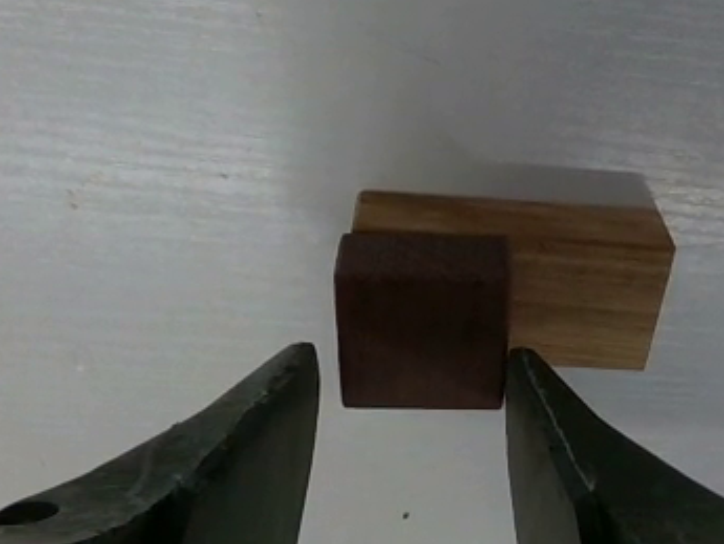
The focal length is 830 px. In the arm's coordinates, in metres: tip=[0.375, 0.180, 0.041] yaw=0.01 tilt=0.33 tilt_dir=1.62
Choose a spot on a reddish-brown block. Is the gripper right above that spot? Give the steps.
Reddish-brown block: pixel (418, 299)
Spot straight below the gripper: (408, 366)
Offset right in the image: about 0.002 m
Offset up in the image: about 0.020 m
Image right, in the arm's axes = (cos(yaw), sin(yaw)) = (cos(0.01), sin(0.01)) = (1.000, 0.010)
Image up, in the arm's axes = (-sin(yaw), cos(yaw)) = (-0.010, 1.000)
Move = offset right * image right + offset up * image up = 0.002 * (1.000, 0.010) + 0.020 * (-0.010, 1.000) = (0.002, 0.020) m
New position = tip + move = (0.375, 0.180) + (0.002, 0.020) = (0.377, 0.200) m
Length of the move = sqrt(0.002^2 + 0.020^2) = 0.02010 m
Lined up (within 0.02 m)? 0.02010 >= 0.02, so no
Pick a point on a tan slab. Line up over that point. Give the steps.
Tan slab: pixel (586, 265)
Spot straight below the gripper: (408, 366)
Offset right in the image: about 0.032 m
Offset up in the image: about 0.014 m
Image right, in the arm's axes = (cos(yaw), sin(yaw)) = (cos(0.01), sin(0.01)) = (1.000, 0.010)
Image up, in the arm's axes = (-sin(yaw), cos(yaw)) = (-0.010, 1.000)
Move = offset right * image right + offset up * image up = 0.032 * (1.000, 0.010) + 0.014 * (-0.010, 1.000) = (0.032, 0.014) m
New position = tip + move = (0.375, 0.180) + (0.032, 0.014) = (0.407, 0.194) m
Length of the move = sqrt(0.032^2 + 0.014^2) = 0.035 m
Already lined up (within 0.02 m)? 0.035 >= 0.02, so no
